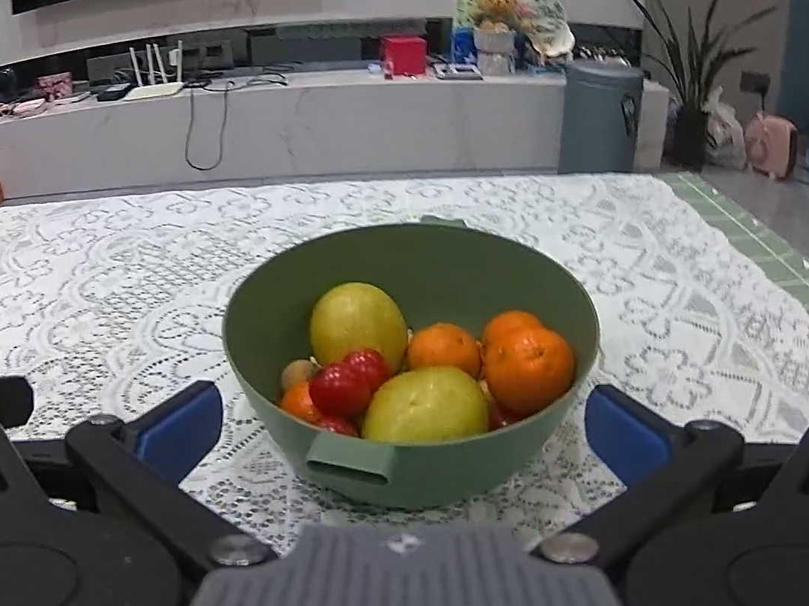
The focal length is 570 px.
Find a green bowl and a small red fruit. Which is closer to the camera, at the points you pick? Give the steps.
Green bowl: at (445, 271), depth ~ 37.1 cm
Small red fruit: at (340, 390), depth ~ 26.2 cm
Compare the depths: 26.2 < 37.1
Closer to the camera: small red fruit
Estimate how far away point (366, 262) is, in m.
0.37
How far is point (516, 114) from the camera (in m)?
1.79
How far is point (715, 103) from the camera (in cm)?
188.3
